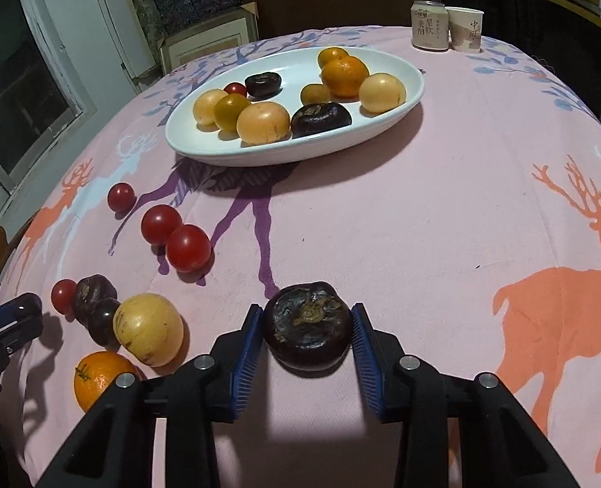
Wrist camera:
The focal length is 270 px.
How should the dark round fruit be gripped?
Gently, from both sides, without squeezing hard

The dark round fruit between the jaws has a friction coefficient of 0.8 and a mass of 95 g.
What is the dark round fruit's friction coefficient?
The dark round fruit's friction coefficient is 0.8.

Let me check the distance from the pink deer-print tablecloth at (x=483, y=207) to the can at (x=429, y=27). Report lengths in millimetres. Reply in plain English.
The segment joining the pink deer-print tablecloth at (x=483, y=207) and the can at (x=429, y=27) has a length of 371 mm.

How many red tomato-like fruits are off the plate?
Four

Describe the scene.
A table is covered with a pink cloth printed with orange deer and purple and blue plant patterns. A white plate of yellow, orange, red and dark fruits sits toward the back, with more fruits loose on the left. In the foreground, a dark round fruit sits between two black gripper jaws.

